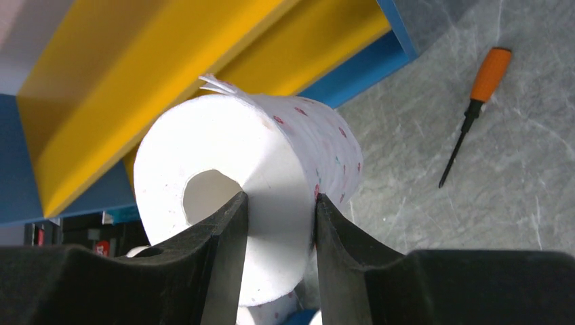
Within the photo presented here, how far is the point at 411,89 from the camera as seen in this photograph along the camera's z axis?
1.384ft

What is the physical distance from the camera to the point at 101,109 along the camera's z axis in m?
0.325

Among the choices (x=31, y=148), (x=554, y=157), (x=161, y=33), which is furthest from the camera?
(x=31, y=148)

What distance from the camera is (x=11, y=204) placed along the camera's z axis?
383 millimetres

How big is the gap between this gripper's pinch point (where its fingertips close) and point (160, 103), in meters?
0.185

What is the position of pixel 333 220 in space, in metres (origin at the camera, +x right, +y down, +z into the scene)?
(0.014, 0.021, 0.102)

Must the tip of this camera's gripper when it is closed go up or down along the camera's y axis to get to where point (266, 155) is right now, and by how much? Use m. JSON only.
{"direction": "up", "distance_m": 0.021}

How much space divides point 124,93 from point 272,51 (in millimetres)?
176

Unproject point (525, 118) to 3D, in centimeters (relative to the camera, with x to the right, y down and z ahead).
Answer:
(28.5, -5.3, 35.6)

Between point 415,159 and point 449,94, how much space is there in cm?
9.9

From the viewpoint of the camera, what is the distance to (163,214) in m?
0.160

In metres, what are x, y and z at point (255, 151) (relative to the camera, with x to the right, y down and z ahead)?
(-0.017, -0.004, 0.132)

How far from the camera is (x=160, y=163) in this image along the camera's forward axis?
0.500 ft

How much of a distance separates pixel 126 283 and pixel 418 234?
1.433 ft

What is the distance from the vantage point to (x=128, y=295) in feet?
0.150

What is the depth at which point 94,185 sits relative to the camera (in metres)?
0.480

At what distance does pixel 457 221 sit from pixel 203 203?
1.193 ft

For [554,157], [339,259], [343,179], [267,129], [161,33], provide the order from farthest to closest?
[554,157] → [161,33] → [343,179] → [267,129] → [339,259]

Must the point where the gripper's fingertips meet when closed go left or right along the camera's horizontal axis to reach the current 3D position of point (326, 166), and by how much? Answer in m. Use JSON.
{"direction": "right", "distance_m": 0.024}

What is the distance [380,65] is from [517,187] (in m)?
0.241

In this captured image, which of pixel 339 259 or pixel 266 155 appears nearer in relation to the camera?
pixel 339 259

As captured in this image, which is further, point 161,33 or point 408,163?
point 408,163

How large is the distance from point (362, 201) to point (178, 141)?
364mm

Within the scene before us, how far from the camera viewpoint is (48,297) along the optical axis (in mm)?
31

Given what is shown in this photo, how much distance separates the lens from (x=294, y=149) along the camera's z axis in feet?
0.419

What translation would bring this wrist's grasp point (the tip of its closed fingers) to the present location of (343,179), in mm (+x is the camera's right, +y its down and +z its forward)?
(38, -7, 37)

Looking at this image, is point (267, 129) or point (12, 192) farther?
point (12, 192)
